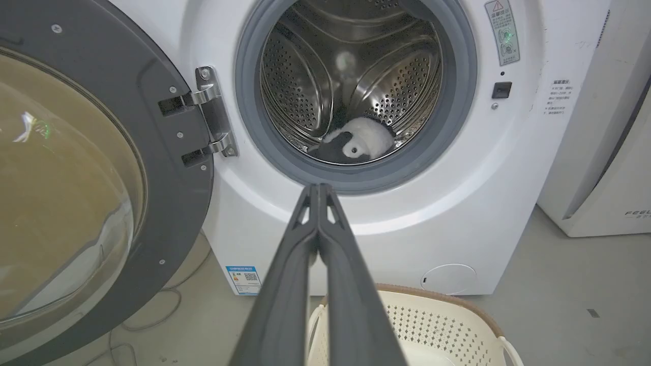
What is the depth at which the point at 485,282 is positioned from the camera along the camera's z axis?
0.523 metres

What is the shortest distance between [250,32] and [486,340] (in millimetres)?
585

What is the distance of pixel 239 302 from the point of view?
2.091ft

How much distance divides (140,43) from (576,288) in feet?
3.142

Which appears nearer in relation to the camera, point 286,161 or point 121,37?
point 121,37

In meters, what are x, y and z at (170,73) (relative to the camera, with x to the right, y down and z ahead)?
(-0.184, -0.128, 0.297)

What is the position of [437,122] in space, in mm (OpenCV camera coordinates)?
(181, -86, 383)

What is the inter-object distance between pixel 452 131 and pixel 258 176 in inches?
12.81

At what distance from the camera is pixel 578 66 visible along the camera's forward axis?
29.0 cm

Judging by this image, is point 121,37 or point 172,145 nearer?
point 121,37

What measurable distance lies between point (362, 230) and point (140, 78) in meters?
0.407

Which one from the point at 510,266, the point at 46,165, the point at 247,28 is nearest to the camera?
the point at 46,165

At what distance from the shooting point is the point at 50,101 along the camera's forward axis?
207 mm

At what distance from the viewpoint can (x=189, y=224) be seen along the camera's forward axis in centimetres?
37.7

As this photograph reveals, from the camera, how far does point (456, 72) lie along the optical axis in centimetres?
32.4

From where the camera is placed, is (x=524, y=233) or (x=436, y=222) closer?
(x=436, y=222)

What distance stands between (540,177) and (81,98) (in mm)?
610

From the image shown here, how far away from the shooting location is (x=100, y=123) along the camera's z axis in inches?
9.79

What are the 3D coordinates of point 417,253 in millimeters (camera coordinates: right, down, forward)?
(190, 150, 486)

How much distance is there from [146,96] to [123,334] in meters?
0.636

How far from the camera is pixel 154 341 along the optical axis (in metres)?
0.572

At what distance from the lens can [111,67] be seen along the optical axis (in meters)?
0.258

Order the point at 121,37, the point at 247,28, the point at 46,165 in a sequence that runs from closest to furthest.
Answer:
1. the point at 46,165
2. the point at 121,37
3. the point at 247,28
